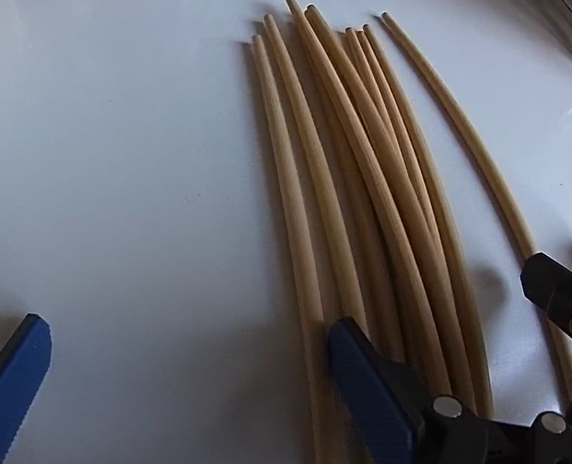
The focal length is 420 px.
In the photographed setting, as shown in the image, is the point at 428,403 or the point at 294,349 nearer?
the point at 428,403

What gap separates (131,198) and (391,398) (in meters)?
0.102

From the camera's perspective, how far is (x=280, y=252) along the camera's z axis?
0.137 meters

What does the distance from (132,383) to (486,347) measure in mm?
126

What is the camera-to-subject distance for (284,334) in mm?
126

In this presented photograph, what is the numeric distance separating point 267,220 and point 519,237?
11.4cm

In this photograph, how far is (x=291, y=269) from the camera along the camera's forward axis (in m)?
0.135

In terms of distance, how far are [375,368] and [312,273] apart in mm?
44

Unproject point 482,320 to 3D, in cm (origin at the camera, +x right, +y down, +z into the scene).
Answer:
(7.8, 3.4, 14.5)

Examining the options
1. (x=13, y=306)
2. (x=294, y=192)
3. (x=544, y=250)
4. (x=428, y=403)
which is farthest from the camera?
(x=544, y=250)

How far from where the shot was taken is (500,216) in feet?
0.550

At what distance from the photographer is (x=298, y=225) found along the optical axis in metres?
0.138

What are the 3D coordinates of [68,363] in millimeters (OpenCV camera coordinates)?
(-63, 40, 106)

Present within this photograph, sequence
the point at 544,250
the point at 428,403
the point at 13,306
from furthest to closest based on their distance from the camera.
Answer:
the point at 544,250
the point at 13,306
the point at 428,403

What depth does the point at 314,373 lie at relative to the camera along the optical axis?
0.399 feet

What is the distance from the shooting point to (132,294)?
0.392 feet

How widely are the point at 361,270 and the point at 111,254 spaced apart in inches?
3.28

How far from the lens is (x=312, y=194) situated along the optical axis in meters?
0.147

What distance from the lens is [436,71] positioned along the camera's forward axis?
0.197 meters

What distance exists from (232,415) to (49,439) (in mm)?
55

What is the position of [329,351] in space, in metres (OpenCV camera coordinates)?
(0.014, 0.036, 0.123)

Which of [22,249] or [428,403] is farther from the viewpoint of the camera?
[22,249]

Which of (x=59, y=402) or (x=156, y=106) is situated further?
(x=156, y=106)
